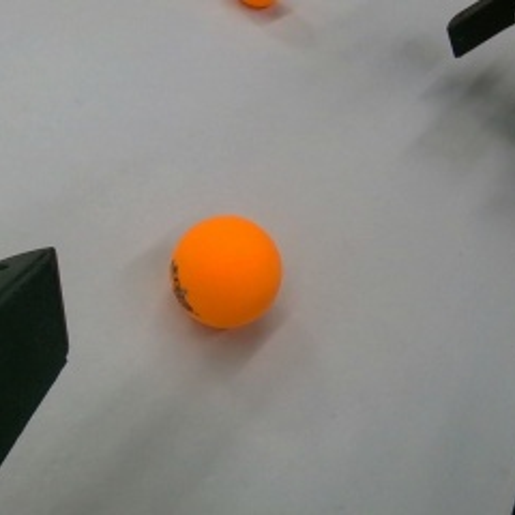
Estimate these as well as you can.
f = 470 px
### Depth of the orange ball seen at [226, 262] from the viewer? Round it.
15 cm.

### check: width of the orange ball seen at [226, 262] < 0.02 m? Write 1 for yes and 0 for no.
0

